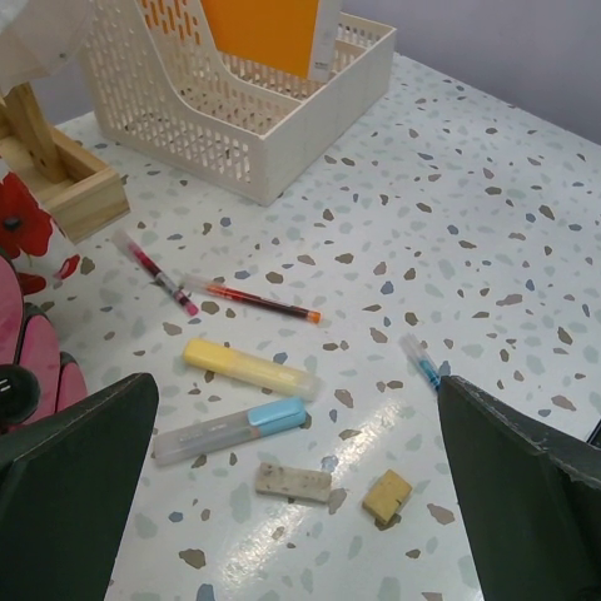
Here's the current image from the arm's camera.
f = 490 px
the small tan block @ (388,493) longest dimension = 0.034 m
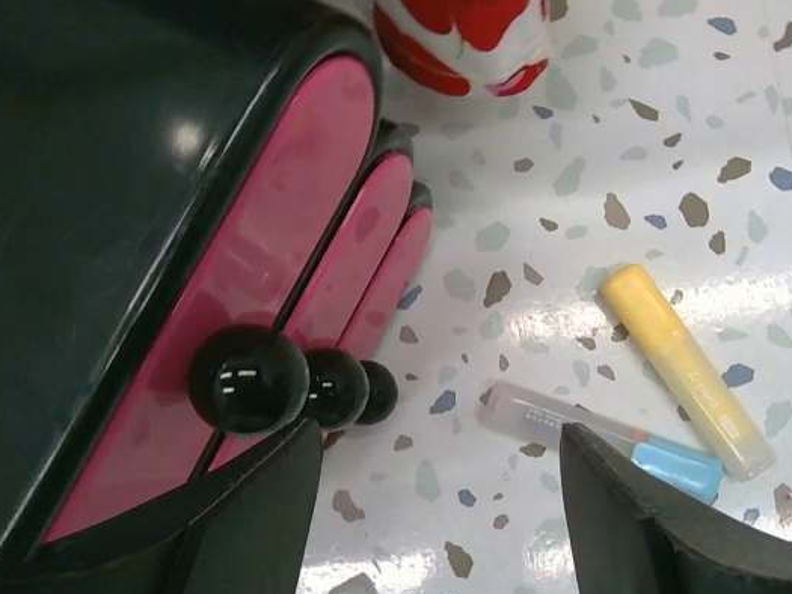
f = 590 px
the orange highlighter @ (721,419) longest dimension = 0.118 m
